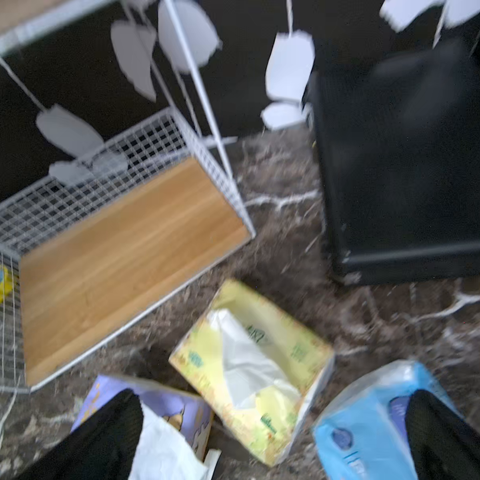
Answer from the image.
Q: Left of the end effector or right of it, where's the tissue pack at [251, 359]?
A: The answer is left.
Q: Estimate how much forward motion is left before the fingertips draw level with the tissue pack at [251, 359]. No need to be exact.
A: 0.10 meters.
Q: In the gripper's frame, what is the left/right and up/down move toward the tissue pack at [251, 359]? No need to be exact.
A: It's 0.02 meters left and 0.09 meters down in the gripper's frame.
